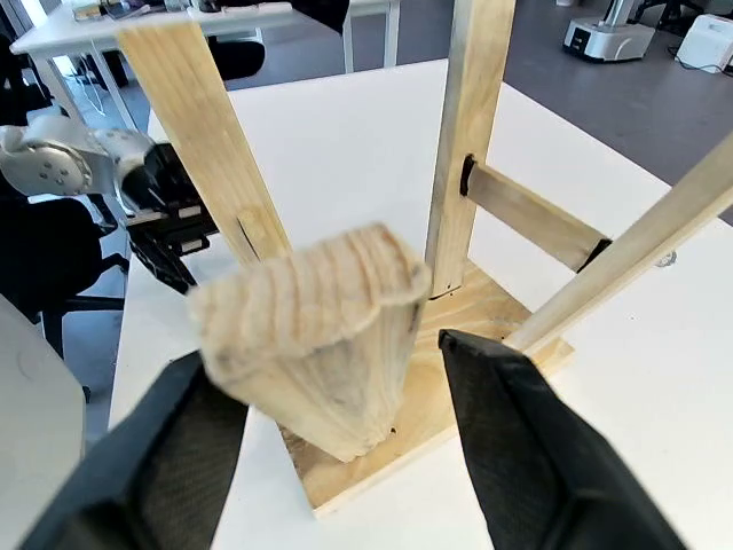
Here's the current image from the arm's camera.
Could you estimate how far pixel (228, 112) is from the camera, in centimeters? 15 cm.
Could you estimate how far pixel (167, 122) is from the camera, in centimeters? 14 cm.
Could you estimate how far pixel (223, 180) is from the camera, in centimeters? 17 cm.
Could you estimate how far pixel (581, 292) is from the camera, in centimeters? 16 cm.
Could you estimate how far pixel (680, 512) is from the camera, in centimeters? 22 cm.
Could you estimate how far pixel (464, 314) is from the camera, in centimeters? 30 cm.
